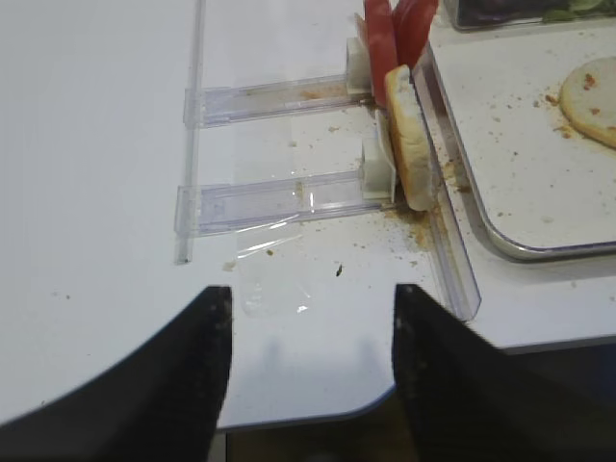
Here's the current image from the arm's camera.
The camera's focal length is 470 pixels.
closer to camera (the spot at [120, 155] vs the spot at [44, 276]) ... the spot at [44, 276]
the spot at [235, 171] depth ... 13.9 inches
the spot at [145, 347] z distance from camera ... 3.4 inches
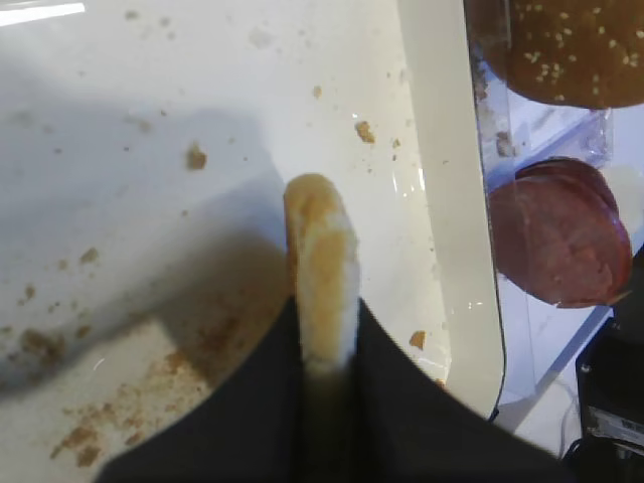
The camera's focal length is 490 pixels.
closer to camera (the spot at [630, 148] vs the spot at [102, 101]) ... the spot at [102, 101]
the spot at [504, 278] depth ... 9.2 inches
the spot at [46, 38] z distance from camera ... 4.6 inches
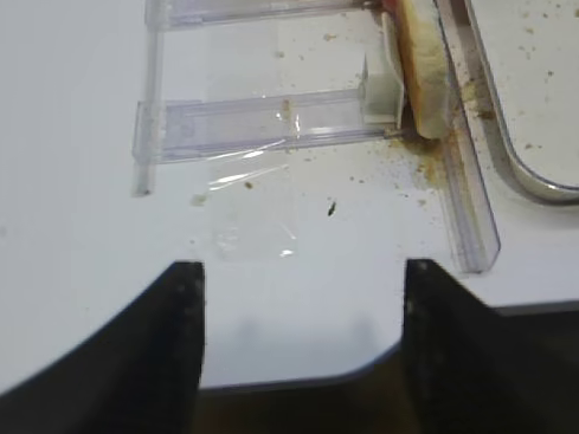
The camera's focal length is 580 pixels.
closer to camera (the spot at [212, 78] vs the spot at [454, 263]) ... the spot at [454, 263]
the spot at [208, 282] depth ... 11.7 inches
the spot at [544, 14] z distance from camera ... 13.8 inches
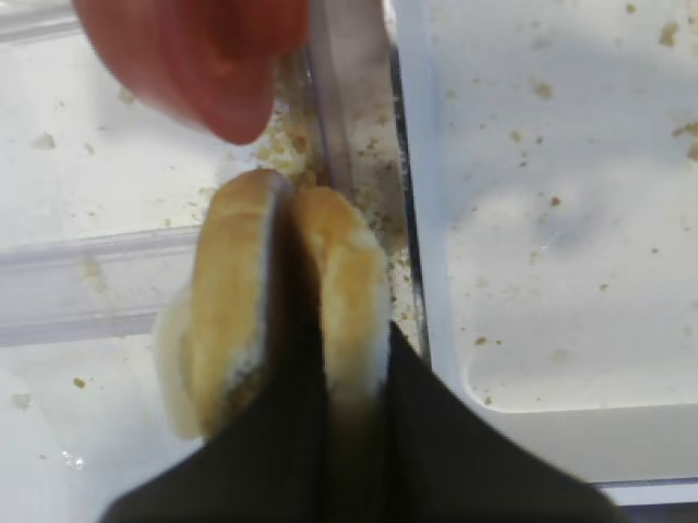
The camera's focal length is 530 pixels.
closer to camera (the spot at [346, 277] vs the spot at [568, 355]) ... the spot at [346, 277]
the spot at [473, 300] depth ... 7.0 inches
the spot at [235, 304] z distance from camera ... 3.8 inches
